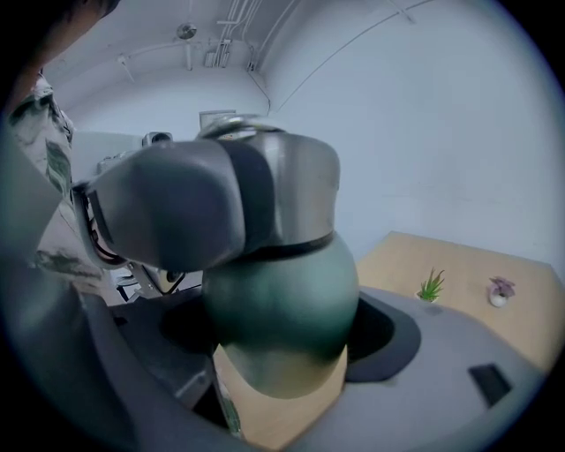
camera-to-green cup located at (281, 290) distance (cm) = 7.8
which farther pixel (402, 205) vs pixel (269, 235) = pixel (402, 205)
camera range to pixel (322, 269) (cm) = 7.9
